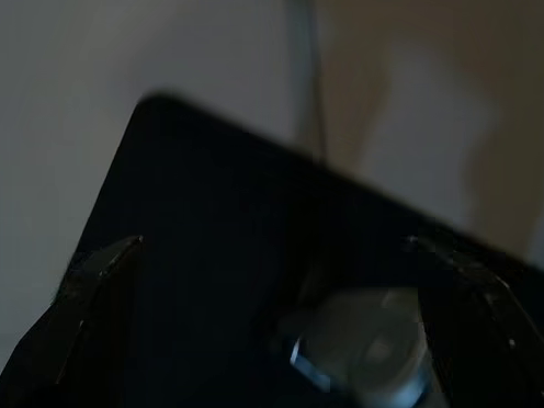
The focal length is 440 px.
In the real scene, point (56, 343) and point (461, 182) are separated by 683 mm, point to point.
The camera sees point (461, 182) at a depth of 671 mm.
From where the picture was taken, point (480, 272) is about 90 mm away.
Relative to the camera, point (450, 212) sits at a depth of 667 mm.
